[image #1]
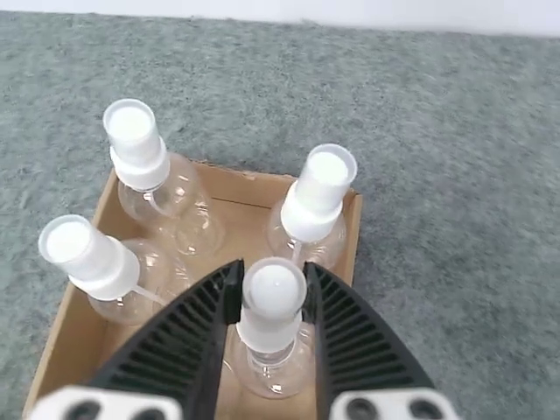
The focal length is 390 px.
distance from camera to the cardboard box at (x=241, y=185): 276 mm.
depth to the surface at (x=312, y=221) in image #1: 161 mm.
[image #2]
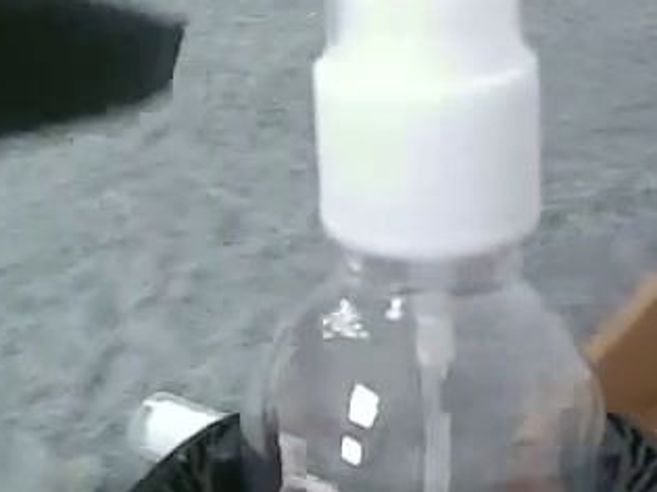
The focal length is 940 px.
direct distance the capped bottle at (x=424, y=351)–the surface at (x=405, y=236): 14 mm.
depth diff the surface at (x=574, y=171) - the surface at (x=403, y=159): 221 mm.
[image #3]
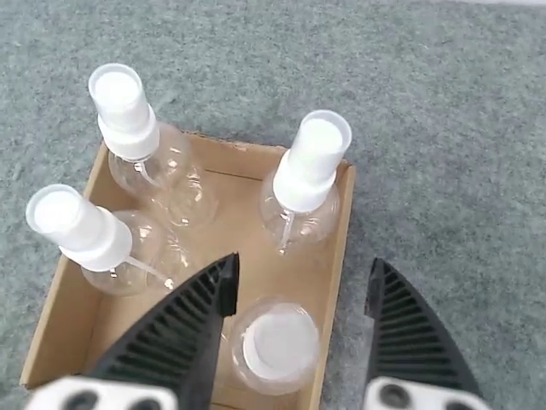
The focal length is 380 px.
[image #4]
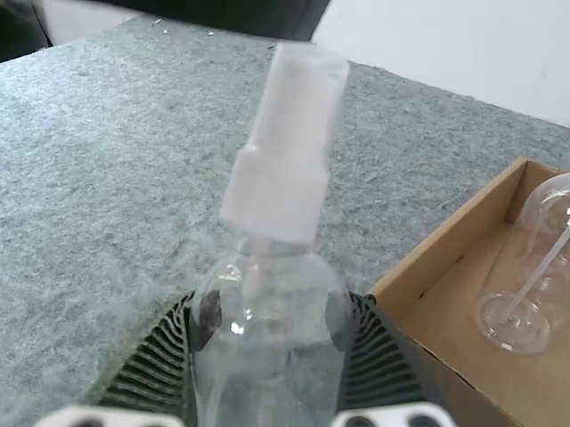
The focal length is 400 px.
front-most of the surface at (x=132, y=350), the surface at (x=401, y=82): The surface at (x=132, y=350).
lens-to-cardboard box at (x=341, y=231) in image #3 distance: 222 mm.
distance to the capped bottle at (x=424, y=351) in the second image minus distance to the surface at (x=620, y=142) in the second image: -217 mm.
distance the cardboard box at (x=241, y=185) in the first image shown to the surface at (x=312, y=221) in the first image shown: 124 mm.
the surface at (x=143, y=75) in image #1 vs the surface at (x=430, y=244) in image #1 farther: The surface at (x=143, y=75) in image #1.
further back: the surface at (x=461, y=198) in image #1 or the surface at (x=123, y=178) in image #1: The surface at (x=461, y=198) in image #1.
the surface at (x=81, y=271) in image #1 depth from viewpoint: 143 mm.
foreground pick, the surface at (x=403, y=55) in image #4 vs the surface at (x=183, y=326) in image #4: The surface at (x=183, y=326) in image #4.
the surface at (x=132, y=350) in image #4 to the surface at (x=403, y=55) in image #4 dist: 478 mm.
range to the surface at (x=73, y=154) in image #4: 348 mm.
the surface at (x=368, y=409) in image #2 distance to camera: 105 mm.
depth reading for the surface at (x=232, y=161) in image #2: 328 mm.
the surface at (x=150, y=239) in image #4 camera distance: 277 mm.
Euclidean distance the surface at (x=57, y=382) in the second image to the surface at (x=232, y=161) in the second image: 93 mm.
